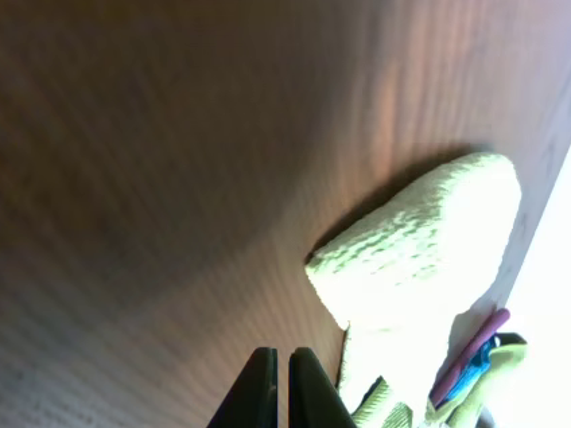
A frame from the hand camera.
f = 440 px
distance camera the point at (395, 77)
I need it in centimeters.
13.9 cm
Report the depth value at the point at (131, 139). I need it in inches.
3.2 in
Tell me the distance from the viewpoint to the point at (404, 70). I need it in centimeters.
14.1 cm
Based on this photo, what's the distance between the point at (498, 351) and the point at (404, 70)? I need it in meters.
0.639 m
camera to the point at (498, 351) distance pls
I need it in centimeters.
65.6 cm
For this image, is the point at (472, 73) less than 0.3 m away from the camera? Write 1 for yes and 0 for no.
1
